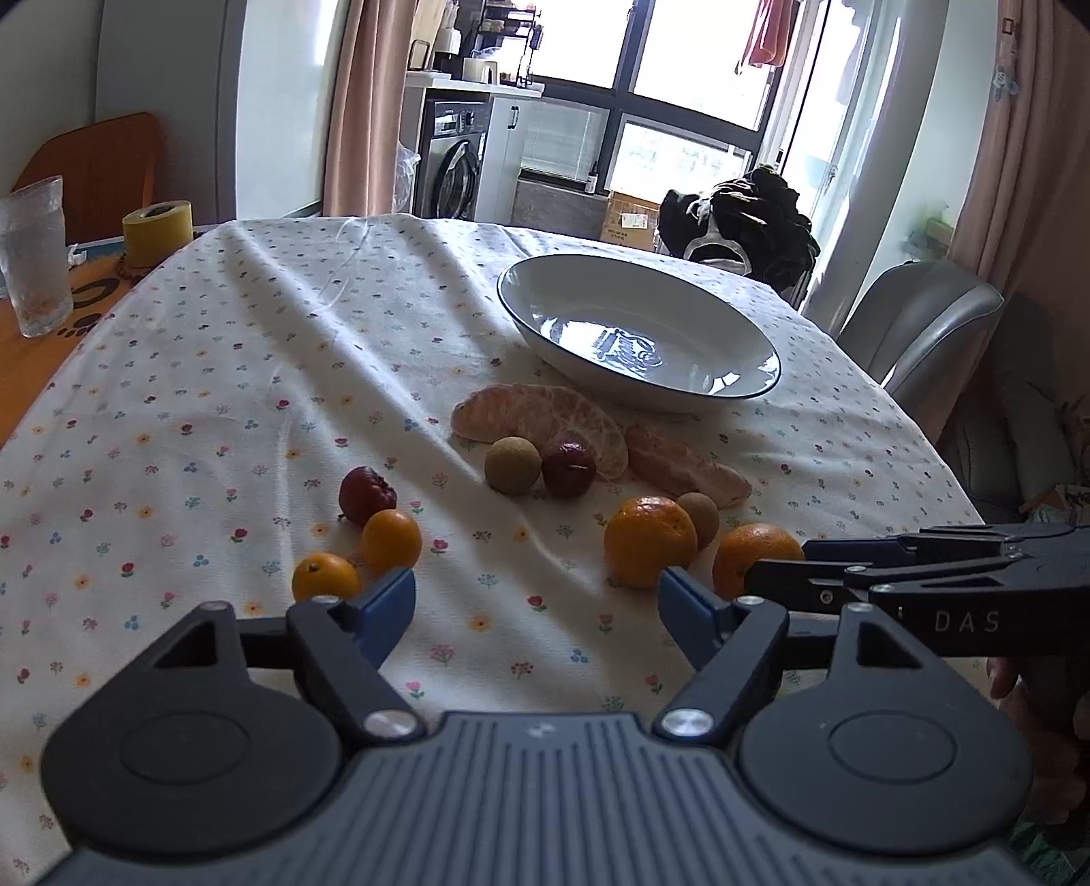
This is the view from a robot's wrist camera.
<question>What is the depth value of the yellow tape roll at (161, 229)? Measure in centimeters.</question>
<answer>About 36 cm from the camera.</answer>
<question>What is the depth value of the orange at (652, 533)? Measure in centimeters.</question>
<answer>About 19 cm from the camera.</answer>
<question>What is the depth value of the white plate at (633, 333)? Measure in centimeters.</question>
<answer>About 38 cm from the camera.</answer>
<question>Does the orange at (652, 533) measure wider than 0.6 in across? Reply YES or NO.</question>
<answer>YES</answer>
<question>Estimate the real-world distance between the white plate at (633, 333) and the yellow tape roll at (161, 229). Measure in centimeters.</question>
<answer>roughly 47 cm</answer>
